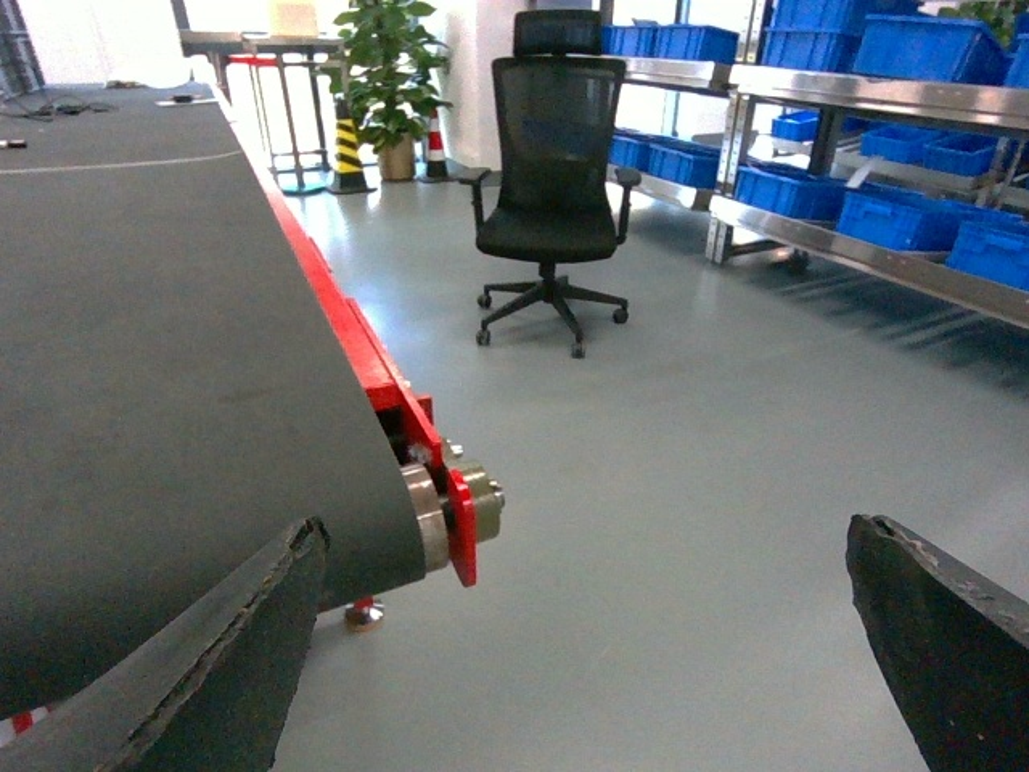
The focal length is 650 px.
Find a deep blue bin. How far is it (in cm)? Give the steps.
Location: (991, 250)
Edge pixels: (987, 277), (988, 223)
Apparent size = sqrt((988 - 987)^2 + (277 - 223)^2) = 54 px
Physical size: about 17.7 cm
Distance from the camera = focal length * physical size / apparent size = 650 * 17.7 / 54 = 213.1 cm
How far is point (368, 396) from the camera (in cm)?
57.6
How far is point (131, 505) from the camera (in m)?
0.44
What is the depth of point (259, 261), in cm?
87.5
